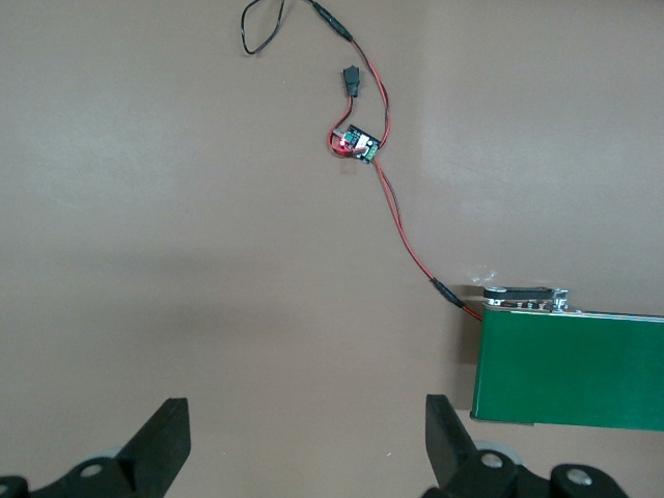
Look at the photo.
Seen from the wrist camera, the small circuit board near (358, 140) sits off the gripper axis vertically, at 18.1 cm up.
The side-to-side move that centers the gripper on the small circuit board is 4.1 cm to the right.
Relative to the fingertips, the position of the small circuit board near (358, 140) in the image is higher.
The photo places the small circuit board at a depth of 54.7 cm.
